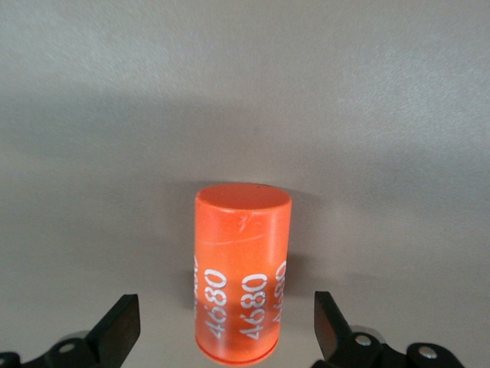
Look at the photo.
[request] Find the gripper displacement, left-right and up-down in the camera view, that aligns it with the orange cylinder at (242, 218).
a. 1 cm to the right / 5 cm down
b. 1 cm to the right / 5 cm up
[reply] b
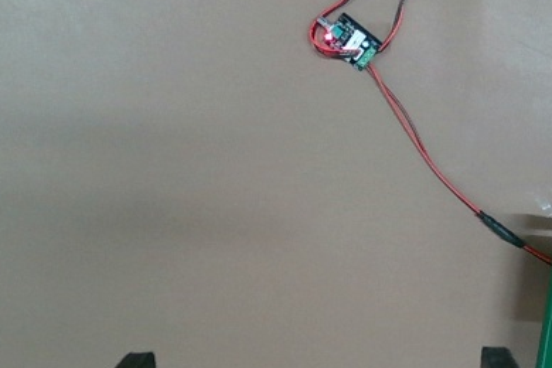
[request] Find the gripper displacement, left-right and up-down in the camera view, that aligns it with the small circuit board at (347, 31).
a. 0 cm to the right / 15 cm up
b. 0 cm to the right / 15 cm down
[reply] a
